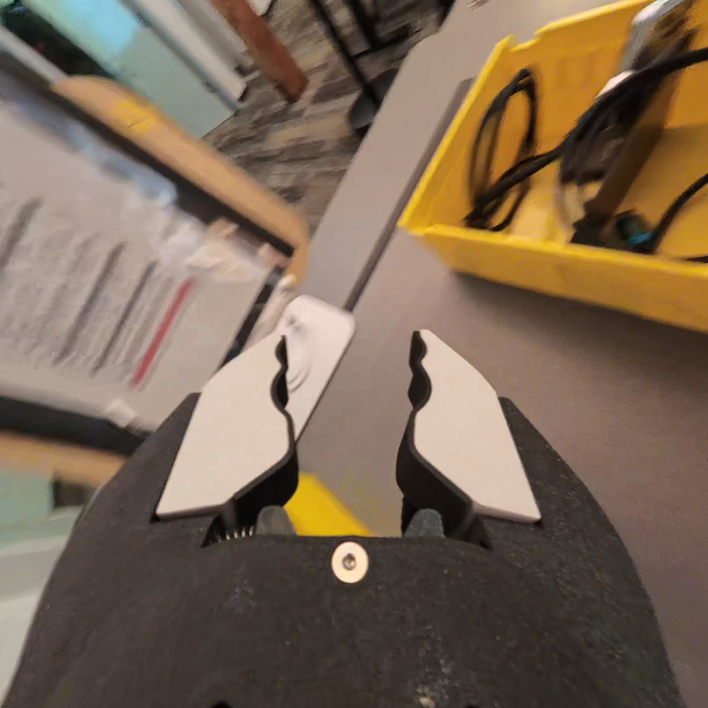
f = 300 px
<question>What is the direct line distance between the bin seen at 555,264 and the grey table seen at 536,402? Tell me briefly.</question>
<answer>Approximately 12.4 cm.</answer>
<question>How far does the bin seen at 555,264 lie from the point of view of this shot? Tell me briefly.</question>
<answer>22.9 cm from the camera.</answer>
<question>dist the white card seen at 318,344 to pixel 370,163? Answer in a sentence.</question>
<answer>The distance is about 33.9 cm.</answer>
